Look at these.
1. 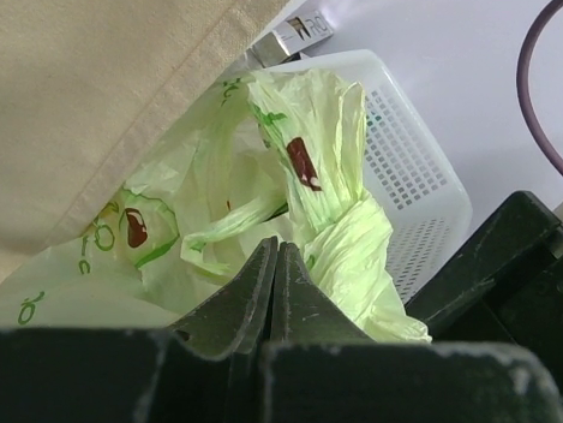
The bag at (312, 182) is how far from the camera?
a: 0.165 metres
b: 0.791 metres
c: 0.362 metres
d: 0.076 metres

a

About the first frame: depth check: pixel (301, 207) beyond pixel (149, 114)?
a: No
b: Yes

a

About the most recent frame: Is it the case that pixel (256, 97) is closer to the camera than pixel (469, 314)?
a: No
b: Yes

b

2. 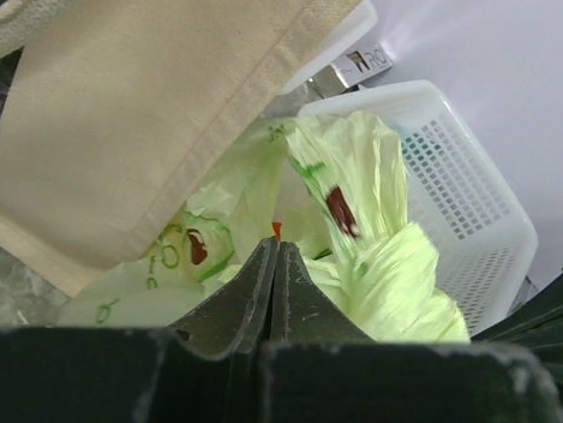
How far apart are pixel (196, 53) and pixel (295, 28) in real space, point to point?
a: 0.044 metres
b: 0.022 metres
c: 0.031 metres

a

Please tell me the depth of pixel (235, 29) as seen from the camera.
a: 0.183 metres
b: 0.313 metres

a

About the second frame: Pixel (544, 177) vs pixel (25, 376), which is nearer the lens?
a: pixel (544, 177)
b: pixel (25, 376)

b

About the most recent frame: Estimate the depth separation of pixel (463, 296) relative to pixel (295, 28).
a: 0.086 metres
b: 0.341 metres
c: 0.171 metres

b

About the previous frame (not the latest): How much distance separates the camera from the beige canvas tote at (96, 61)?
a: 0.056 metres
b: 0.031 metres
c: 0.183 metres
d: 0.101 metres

c

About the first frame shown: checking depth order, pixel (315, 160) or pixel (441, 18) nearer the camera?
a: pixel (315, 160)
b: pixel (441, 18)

a

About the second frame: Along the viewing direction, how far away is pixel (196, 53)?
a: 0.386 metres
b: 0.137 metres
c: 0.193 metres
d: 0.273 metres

c

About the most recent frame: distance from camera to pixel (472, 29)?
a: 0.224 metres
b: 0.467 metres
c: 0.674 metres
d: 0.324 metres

c

